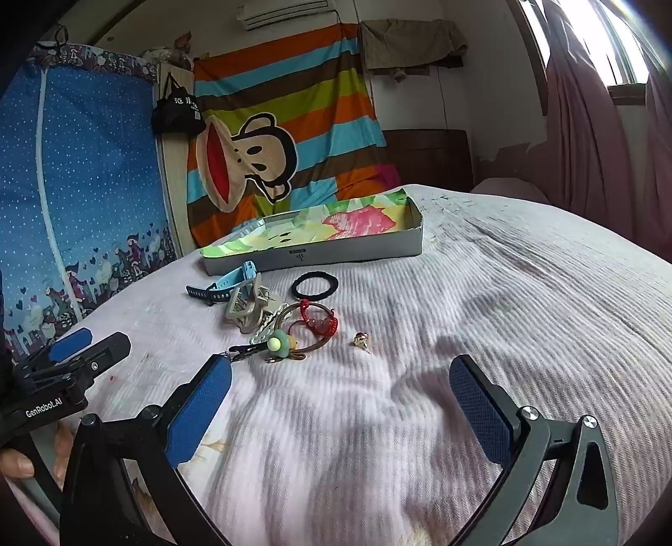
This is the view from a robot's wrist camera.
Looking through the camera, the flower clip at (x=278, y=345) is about 21.1 cm away.
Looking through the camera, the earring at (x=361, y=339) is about 21.2 cm away.
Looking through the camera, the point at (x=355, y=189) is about 140.8 cm away.
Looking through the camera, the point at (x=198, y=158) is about 133.4 cm away.
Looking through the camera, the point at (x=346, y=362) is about 20.2 cm away.
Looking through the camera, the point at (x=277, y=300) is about 29.0 cm away.
